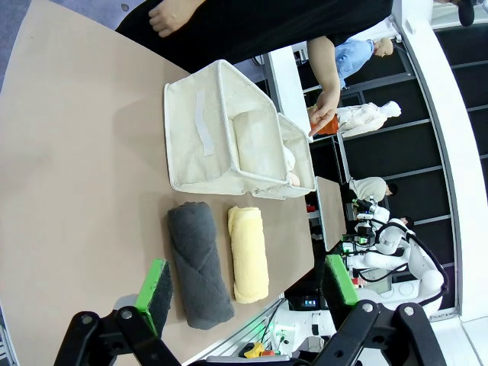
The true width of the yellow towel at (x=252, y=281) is 7 cm.
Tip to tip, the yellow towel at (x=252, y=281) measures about 21 cm.
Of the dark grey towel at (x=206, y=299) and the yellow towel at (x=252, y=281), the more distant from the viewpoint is the yellow towel.
